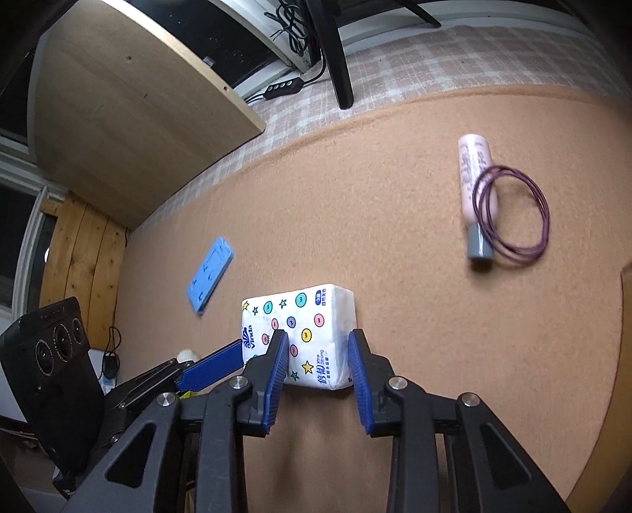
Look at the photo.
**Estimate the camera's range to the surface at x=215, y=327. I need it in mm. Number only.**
218

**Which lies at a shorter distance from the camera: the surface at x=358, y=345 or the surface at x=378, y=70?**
surface at x=358, y=345

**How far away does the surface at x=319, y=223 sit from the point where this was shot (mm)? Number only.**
173

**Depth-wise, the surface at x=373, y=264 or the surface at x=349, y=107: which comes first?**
surface at x=373, y=264

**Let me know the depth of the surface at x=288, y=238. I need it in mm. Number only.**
187

